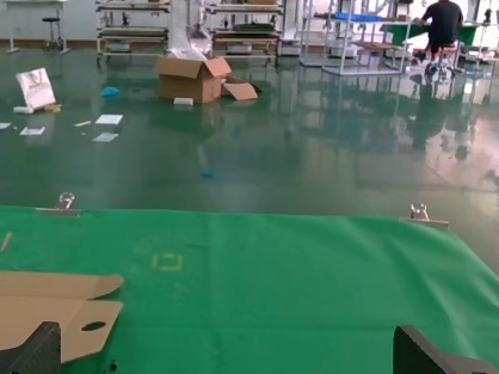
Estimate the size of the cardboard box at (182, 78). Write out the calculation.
Real size ≈ 63.4 cm
Edges: (159, 78), (221, 80)
Size in the image = √((221 − 159)² + (80 − 78)²) = 62 px
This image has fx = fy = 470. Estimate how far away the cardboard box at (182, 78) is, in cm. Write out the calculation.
Distance = focal length × real size / size in the image = 470 × 63.4 / 62 = 480.6 cm
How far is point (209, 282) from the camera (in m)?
0.598
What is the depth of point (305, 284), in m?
0.595
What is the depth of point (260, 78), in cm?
617.6
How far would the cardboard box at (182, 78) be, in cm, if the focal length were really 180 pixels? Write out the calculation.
Distance = focal length × real size / size in the image = 180 × 63.4 / 62 = 184.1 cm
